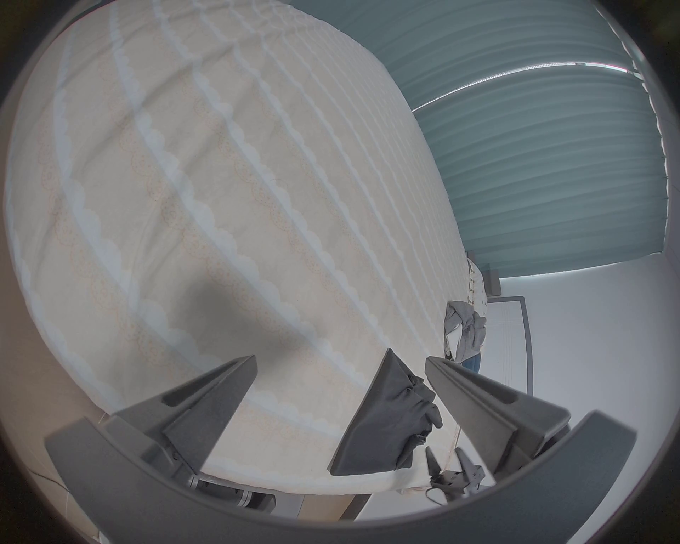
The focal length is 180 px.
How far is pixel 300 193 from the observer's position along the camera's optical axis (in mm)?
193

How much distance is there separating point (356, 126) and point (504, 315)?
1.663 m

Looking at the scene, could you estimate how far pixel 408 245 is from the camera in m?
0.388

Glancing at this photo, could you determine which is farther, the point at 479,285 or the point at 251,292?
the point at 479,285

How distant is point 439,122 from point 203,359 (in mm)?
1675

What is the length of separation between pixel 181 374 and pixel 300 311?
117mm

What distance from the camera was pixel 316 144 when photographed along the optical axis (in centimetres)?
21.7

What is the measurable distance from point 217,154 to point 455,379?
0.229 m

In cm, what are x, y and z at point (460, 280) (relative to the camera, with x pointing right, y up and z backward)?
(65.2, -4.3, -88.2)

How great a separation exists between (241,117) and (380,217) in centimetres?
25.3

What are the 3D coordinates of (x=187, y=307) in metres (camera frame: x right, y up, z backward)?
(-0.109, -0.025, -0.108)

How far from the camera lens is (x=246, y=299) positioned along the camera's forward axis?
5.60 inches

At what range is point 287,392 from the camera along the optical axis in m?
0.154

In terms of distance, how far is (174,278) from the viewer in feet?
0.339

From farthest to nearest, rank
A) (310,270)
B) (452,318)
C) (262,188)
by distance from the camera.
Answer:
1. (452,318)
2. (310,270)
3. (262,188)

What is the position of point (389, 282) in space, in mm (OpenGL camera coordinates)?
(86, -17, -308)

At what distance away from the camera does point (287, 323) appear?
0.548ft

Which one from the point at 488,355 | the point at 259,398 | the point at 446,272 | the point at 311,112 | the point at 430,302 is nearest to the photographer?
the point at 259,398

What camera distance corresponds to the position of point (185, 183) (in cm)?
11.0

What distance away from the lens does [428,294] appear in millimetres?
453

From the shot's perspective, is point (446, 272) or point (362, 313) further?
point (446, 272)

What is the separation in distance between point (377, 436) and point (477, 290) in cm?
124.4

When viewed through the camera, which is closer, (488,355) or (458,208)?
(488,355)
